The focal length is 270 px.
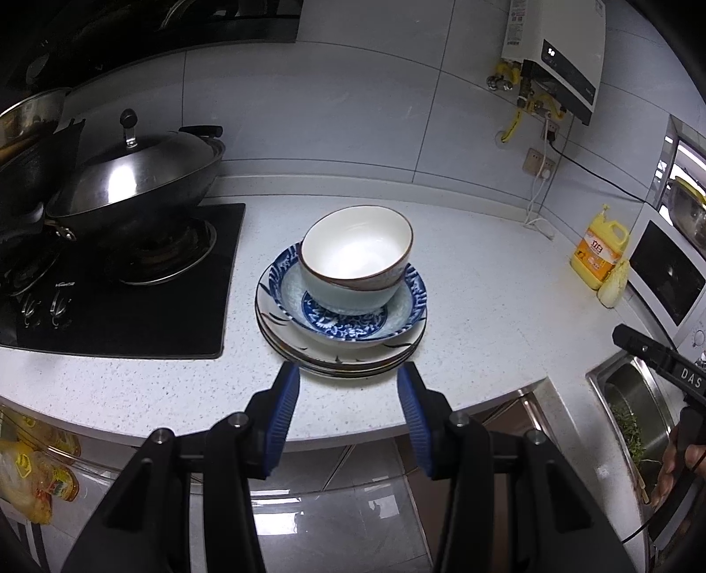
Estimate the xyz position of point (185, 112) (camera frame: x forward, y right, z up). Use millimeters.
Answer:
(409, -361, 404)

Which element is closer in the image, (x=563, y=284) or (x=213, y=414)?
(x=213, y=414)

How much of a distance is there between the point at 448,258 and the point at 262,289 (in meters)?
0.368

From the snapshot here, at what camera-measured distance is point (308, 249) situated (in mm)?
273

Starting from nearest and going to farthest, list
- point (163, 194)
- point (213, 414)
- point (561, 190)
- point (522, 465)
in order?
1. point (522, 465)
2. point (213, 414)
3. point (163, 194)
4. point (561, 190)

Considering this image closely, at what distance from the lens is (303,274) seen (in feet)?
0.857

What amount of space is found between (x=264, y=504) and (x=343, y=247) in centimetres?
92.0

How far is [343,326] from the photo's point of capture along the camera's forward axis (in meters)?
0.287

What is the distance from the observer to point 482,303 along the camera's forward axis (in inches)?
16.28

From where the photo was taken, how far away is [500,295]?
441 millimetres

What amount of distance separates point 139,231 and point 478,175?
32.29 inches

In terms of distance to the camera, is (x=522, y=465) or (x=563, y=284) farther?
(x=563, y=284)

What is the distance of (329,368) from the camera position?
238 millimetres

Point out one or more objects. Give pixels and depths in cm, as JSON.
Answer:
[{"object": "stove", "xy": [123, 282], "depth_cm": 30.4}, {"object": "blue patterned dish", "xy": [346, 328], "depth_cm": 28.6}, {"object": "lidded wok", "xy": [132, 176], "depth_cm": 21.9}, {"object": "white counter", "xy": [463, 273], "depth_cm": 47.0}]

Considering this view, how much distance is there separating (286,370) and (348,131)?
599 mm

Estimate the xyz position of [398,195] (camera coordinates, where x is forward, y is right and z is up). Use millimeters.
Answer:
(676, 128, 267)

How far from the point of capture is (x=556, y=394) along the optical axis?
29.1 centimetres

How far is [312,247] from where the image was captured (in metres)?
0.277
